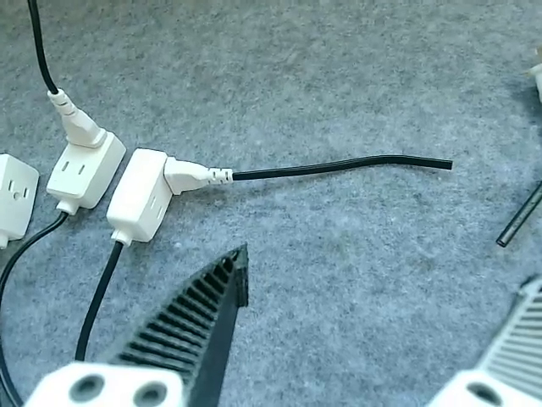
Q1. Please tell me the depth of the spot at pixel 160,171 as seen from the camera. (Unit: cm) A rough figure will do.
A1. 22 centimeters

Q2. The spot at pixel 468,194 — depth? (Unit: cm) A rough figure will do.
A2. 21 centimeters

Q3. Distance of the spot at pixel 148,262 from the lens? (Unit: cm) A rough figure will do.
A3. 23 centimeters

Q4. What's the camera depth reading for the spot at pixel 146,256? (Unit: cm) A rough figure will do.
A4. 23 centimeters

Q5. Along the viewing direction, how far away is the spot at pixel 404,101? (Unit: cm) A rough figure will do.
A5. 25 centimeters

